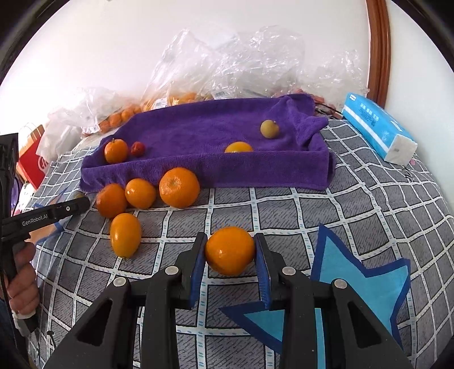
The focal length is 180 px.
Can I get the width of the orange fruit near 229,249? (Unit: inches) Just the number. 1.2
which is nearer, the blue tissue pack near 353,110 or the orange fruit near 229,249 orange fruit
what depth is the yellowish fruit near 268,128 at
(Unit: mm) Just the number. 235
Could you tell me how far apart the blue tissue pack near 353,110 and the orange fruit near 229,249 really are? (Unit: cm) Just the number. 33.7
